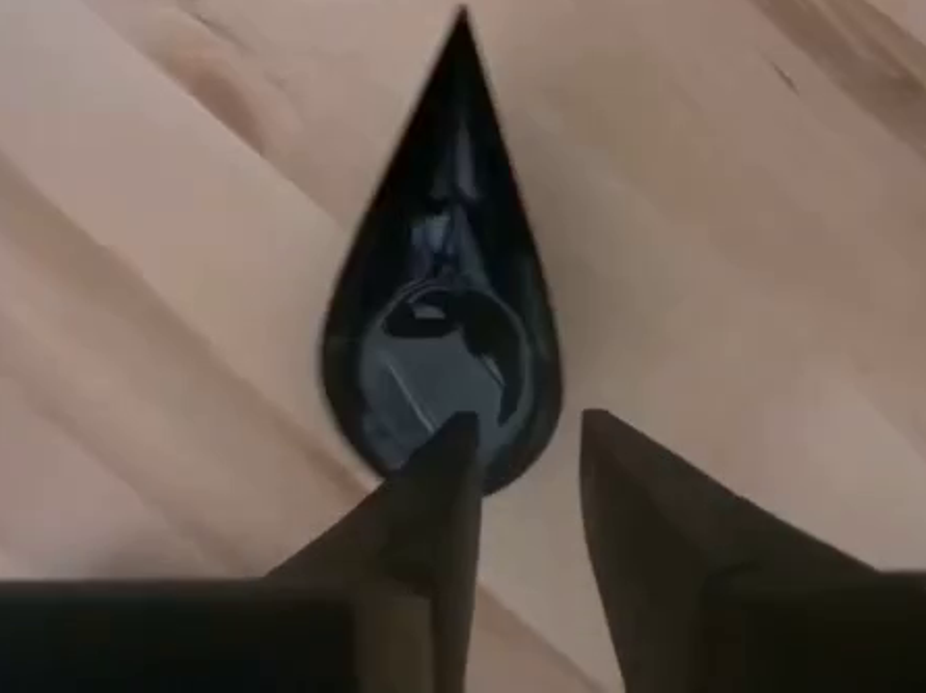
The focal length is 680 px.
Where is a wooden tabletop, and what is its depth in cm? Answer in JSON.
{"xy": [891, 258], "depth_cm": 12.9}
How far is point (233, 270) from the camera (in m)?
0.153
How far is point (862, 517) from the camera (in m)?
0.145
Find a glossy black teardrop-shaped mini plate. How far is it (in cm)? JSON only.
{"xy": [441, 301], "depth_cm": 13.0}
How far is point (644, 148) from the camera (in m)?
0.131
